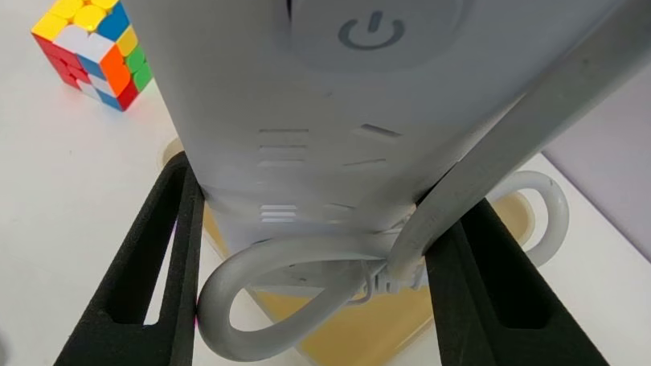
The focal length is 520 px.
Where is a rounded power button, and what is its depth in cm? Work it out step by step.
Pixel: (373, 2)
Edges: (289, 6), (462, 6)
Span in the image = 462 - 289 = 173 px
Real span: about 1.9 cm
Depth = focal length * real span / span in the image = 520 * 1.9 / 173 = 5.7 cm
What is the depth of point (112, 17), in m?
0.325
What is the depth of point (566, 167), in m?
0.304
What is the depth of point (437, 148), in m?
0.089
